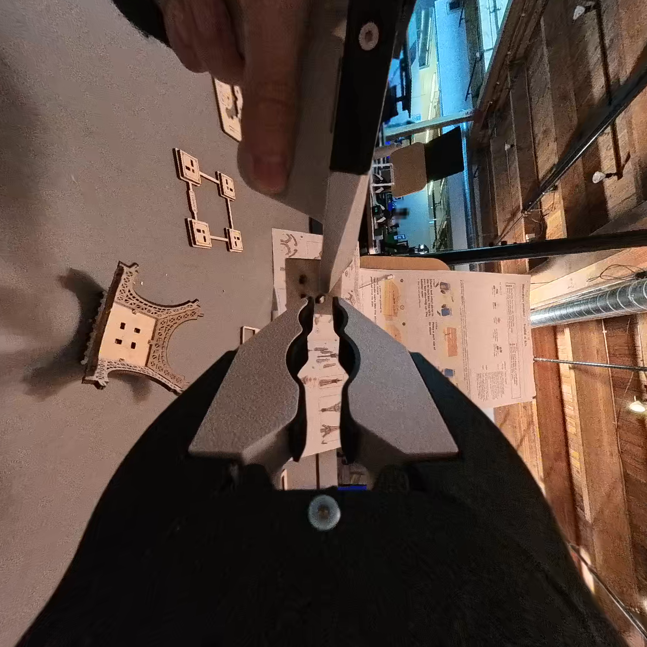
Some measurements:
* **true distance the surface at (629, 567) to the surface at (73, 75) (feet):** 19.3
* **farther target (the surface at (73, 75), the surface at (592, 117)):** surface at (592, 117)
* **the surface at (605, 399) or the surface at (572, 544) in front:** surface at (605, 399)
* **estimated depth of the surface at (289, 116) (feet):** 0.3
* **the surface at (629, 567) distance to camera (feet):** 10.8
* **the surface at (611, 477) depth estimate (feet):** 11.4
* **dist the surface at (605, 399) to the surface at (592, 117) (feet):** 12.3
